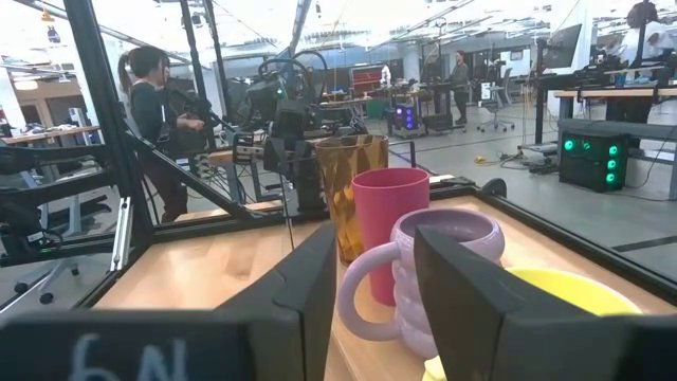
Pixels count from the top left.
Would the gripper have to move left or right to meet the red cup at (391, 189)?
Right.
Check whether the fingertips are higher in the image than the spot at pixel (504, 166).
No.
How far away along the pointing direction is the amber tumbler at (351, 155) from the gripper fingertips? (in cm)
The amber tumbler at (351, 155): 32.6 cm.
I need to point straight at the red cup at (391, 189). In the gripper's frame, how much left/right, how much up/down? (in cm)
Go 4.4 cm right and 6.7 cm down.
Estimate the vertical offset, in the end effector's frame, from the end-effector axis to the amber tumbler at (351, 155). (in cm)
Go 5.7 cm down.
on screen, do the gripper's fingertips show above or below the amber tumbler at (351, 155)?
In the picture, the gripper's fingertips are below the amber tumbler at (351, 155).
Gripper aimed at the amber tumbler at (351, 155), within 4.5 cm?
no
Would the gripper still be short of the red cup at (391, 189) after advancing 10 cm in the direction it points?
yes
